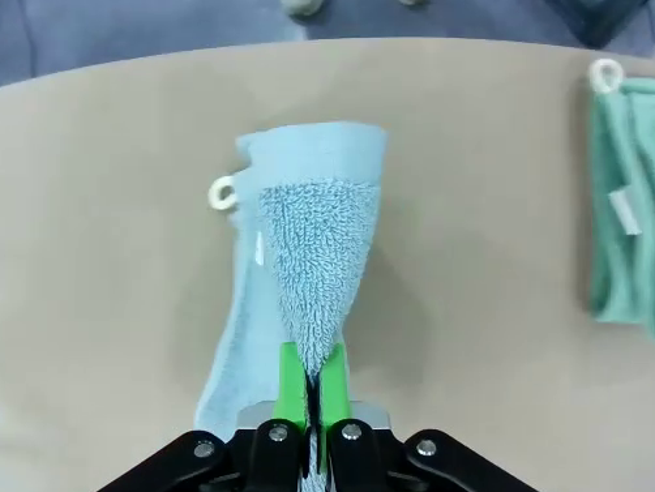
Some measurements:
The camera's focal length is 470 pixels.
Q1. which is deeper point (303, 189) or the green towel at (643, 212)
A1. The green towel at (643, 212).

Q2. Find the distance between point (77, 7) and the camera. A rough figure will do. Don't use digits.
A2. One hundred twenty-four centimetres.

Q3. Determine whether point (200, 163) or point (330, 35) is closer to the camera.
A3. Point (200, 163).

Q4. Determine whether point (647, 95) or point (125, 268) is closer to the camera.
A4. Point (647, 95).

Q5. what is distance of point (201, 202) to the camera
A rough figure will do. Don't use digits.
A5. Thirty centimetres.

